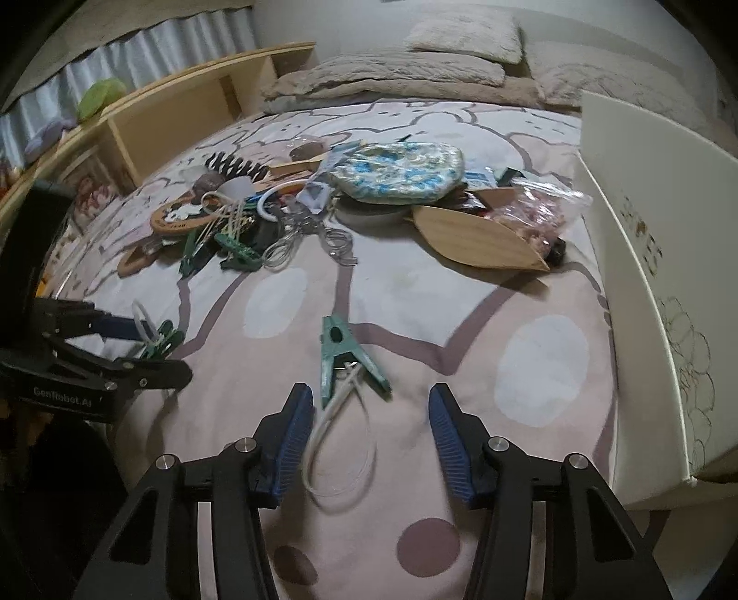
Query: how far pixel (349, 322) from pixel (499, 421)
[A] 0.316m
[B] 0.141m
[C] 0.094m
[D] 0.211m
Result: [C]
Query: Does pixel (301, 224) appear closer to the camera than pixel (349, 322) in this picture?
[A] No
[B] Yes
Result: [A]
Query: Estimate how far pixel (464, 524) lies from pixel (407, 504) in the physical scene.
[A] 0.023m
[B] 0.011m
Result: [A]
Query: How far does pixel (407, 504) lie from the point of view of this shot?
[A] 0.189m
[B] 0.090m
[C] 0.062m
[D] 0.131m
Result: [B]
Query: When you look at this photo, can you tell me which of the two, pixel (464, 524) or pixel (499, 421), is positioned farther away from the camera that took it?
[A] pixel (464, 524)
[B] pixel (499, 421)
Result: [B]
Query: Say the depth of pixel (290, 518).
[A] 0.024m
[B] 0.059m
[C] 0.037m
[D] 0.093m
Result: [D]
